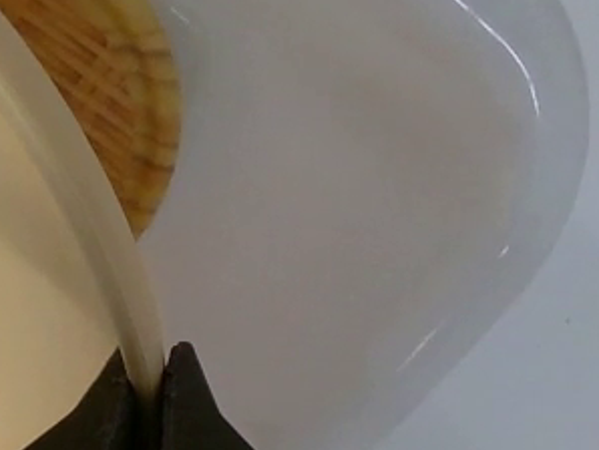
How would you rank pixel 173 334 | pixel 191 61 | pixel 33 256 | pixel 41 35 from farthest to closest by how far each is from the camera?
pixel 173 334, pixel 191 61, pixel 41 35, pixel 33 256

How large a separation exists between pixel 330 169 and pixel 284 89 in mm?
37

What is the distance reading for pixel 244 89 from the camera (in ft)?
0.893

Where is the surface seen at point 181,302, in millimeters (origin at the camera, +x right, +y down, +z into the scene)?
(-44, 29, 292)

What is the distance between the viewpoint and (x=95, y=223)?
0.134m

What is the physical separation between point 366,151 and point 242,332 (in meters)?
0.084

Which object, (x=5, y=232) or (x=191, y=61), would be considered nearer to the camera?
(x=5, y=232)

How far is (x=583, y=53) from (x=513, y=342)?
0.126 meters

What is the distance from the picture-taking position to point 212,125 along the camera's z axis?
273 mm

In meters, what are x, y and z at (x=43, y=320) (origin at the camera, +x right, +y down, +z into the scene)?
(-0.052, 0.019, 0.155)

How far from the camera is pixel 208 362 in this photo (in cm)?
30.7

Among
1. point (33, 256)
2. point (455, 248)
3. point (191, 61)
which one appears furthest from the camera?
point (455, 248)

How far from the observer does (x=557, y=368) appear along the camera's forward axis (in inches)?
14.96

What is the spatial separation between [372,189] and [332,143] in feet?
0.087

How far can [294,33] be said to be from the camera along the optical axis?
10.67 inches

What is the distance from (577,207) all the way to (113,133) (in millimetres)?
209

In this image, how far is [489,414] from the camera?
0.376 meters

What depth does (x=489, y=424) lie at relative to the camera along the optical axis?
378 millimetres

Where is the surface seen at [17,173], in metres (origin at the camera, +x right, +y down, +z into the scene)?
(-0.052, -0.009, 0.139)

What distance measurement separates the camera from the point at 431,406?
0.360 m

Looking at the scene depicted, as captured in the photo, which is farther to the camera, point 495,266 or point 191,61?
point 495,266

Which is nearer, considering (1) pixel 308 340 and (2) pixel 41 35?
(2) pixel 41 35

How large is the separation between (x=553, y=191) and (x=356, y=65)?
10.8 cm
